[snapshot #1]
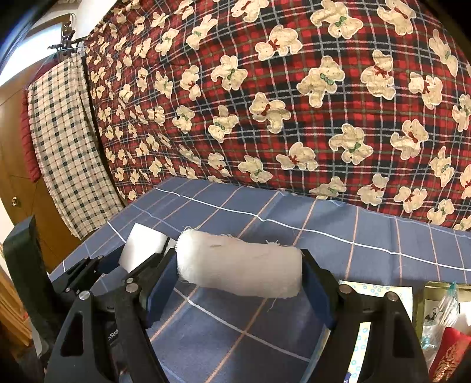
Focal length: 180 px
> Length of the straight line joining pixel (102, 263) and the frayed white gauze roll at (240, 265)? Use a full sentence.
From pixel (102, 263) to the frayed white gauze roll at (240, 265) it is 16.7 cm.
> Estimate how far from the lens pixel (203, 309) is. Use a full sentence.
Along the camera's viewing axis, pixel (203, 309) is 19.4 cm out.
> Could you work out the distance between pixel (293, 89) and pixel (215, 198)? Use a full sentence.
Measured in 3D, the distance from pixel (293, 89) to pixel (215, 198) is 27.8 cm.
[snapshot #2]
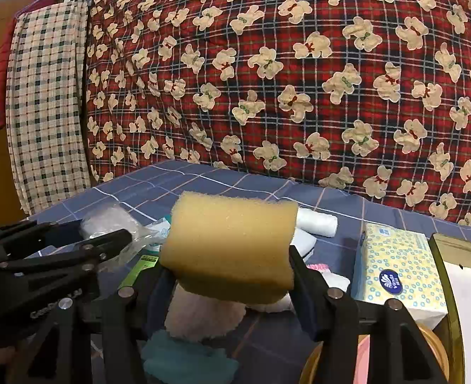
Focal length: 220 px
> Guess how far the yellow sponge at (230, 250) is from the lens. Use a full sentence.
Along the camera's viewing axis, the yellow sponge at (230, 250) is 9.3 cm out.
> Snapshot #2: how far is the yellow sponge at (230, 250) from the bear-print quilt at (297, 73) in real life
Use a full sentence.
The segment joining the bear-print quilt at (297, 73) and the yellow sponge at (230, 250) has a length of 38.9 cm.
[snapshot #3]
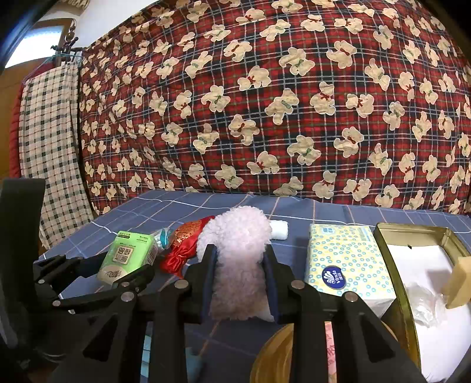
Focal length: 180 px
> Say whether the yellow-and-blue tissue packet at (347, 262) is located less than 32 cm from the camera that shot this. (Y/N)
Y
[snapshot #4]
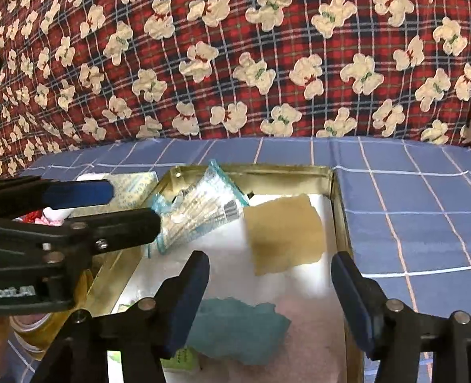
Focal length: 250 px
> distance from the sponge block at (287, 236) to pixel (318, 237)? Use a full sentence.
A straight line from the sponge block at (287, 236) to pixel (318, 237) would be 2.5 cm long.
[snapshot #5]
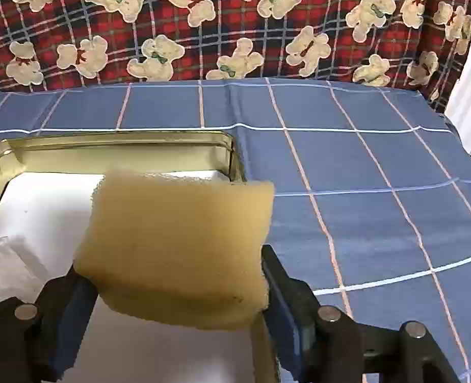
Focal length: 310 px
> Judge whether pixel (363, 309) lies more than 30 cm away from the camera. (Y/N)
N
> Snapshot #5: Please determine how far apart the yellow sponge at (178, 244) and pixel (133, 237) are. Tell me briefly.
Straight-line distance, the yellow sponge at (178, 244) to pixel (133, 237): 1.5 cm.
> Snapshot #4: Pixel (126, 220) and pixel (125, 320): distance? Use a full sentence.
Between pixel (126, 220) and pixel (125, 320), the distance is 5.3 cm.
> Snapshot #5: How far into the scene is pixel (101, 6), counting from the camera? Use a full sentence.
In camera coordinates, pixel (101, 6) has a depth of 29.8 cm.
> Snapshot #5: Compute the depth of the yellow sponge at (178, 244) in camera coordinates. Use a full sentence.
In camera coordinates, the yellow sponge at (178, 244) has a depth of 9.3 cm.
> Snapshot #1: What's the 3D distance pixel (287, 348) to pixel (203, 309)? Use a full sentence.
Pixel (287, 348) and pixel (203, 309) are 11.1 cm apart.
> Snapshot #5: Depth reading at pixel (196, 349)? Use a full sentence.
The image puts pixel (196, 349) at a depth of 16.0 cm.
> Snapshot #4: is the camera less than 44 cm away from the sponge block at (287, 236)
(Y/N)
Y
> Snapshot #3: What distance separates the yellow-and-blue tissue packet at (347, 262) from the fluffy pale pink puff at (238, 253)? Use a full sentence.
The fluffy pale pink puff at (238, 253) lies at a distance from the yellow-and-blue tissue packet at (347, 262) of about 12.5 cm.
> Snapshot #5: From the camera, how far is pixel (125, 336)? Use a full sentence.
The distance from the camera to pixel (125, 336) is 15.9 cm.
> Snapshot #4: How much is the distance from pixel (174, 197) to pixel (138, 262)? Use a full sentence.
The segment joining pixel (174, 197) and pixel (138, 262) has a length of 10.4 cm.
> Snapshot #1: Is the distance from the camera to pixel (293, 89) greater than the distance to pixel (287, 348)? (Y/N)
Y
